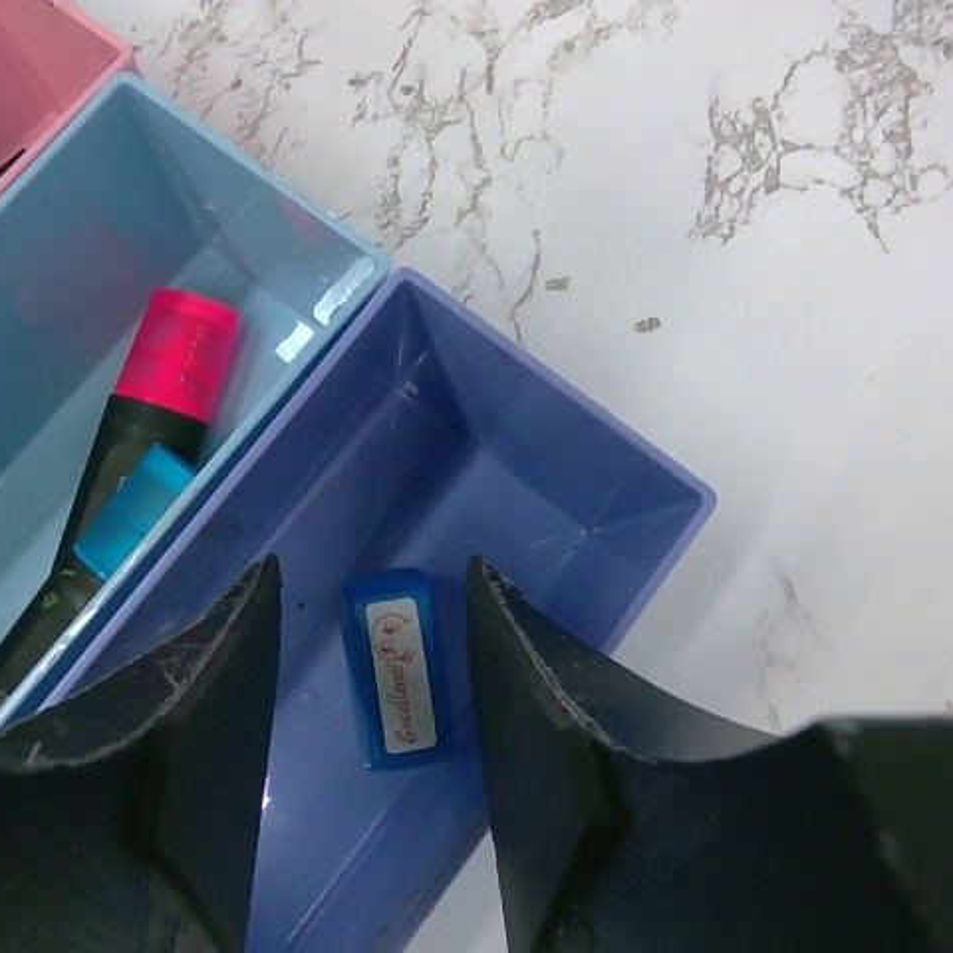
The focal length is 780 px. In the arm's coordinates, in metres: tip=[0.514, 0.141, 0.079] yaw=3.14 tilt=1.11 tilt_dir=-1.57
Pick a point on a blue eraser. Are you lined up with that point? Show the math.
Blue eraser: at (390, 614)
Where the gripper would land if lowered vertically: (374, 589)
Gap right in the image ~ 0.003 m
Gap up in the image ~ -0.005 m
Image right, in the arm's axes = (cos(yaw), sin(yaw)) = (cos(3.14), sin(3.14)) = (-1.000, 0.002)
Image up, in the arm's axes = (-sin(yaw), cos(yaw)) = (-0.002, -1.000)
Move = gap right * image right + gap up * image up = 0.003 * (-1.000, 0.002) + (-0.005) * (-0.002, -1.000) = (-0.003, 0.005) m
New position = tip + move = (0.514, 0.141) + (-0.003, 0.005) = (0.511, 0.146) m
Length of the move = sqrt((-0.003)**2 + 0.005**2) = 0.006 m
Lined up (within 0.02 m)? 0.006 < 0.02, so yes
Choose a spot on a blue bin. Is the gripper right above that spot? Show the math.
Blue bin: at (429, 447)
Where the gripper would land if lowered vertically: (374, 589)
Gap right in the image ~ 0.014 m
Gap up in the image ~ 0.044 m
Image right, in the arm's axes = (cos(yaw), sin(yaw)) = (cos(3.14), sin(3.14)) = (-1.000, 0.002)
Image up, in the arm's axes = (-sin(yaw), cos(yaw)) = (-0.002, -1.000)
Move = gap right * image right + gap up * image up = 0.014 * (-1.000, 0.002) + 0.044 * (-0.002, -1.000) = (-0.014, -0.044) m
New position = tip + move = (0.514, 0.141) + (-0.014, -0.044) = (0.500, 0.097) m
Length of the move = sqrt((-0.014)**2 + (-0.044)**2) = 0.046 m
Lined up (within 0.02 m)? 0.046 >= 0.02, so no
